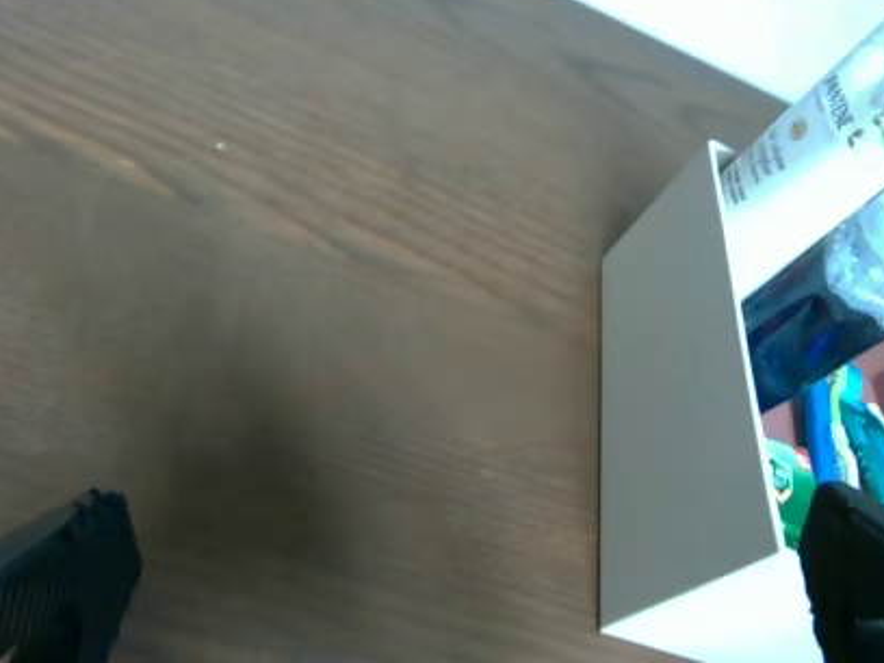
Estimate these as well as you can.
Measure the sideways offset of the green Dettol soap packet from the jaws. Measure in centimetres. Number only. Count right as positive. +14.5
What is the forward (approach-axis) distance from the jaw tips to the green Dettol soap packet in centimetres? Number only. 16.2
